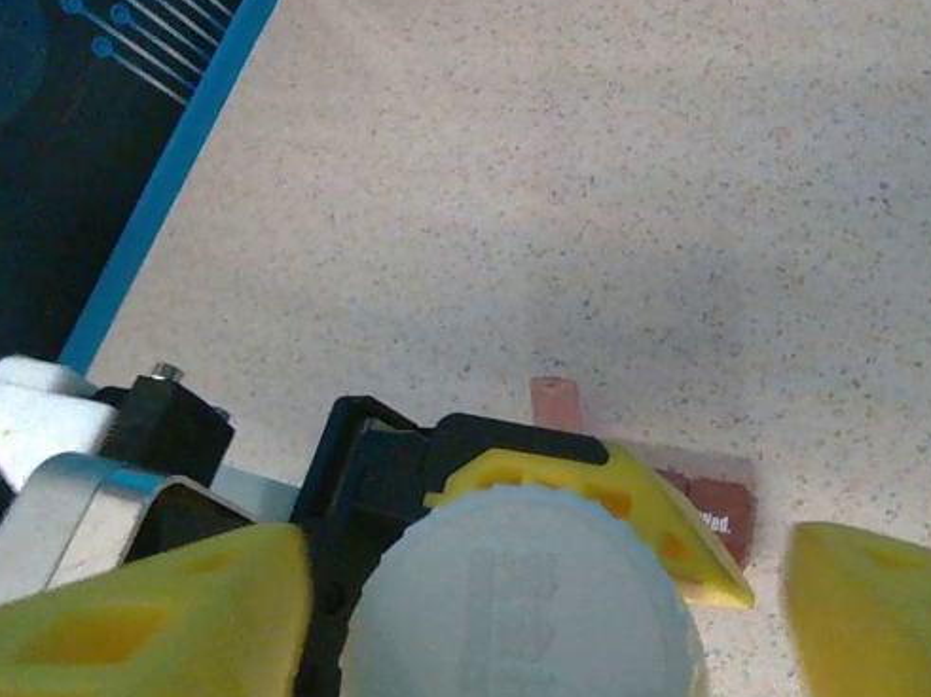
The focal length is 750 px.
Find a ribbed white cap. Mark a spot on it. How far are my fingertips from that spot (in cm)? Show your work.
Where the fingertips would meet: pixel (544, 561), depth ≈ 9.3 cm
Ribbed white cap: pixel (524, 612), depth ≈ 8.3 cm
Ahead = object depth − fingertip depth = 8.3 − 9.3 = -1.0 cm
Right of the fingertips ≈ -0.2 cm
Down from the fingertips ≈ 0.2 cm
Total distance = √(ahead² + right² + down²) = √((-1.0)² + (-0.2)² + 0.2²) = 1.0 cm
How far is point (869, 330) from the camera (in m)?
0.357
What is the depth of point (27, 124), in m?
0.652
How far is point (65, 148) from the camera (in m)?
0.680
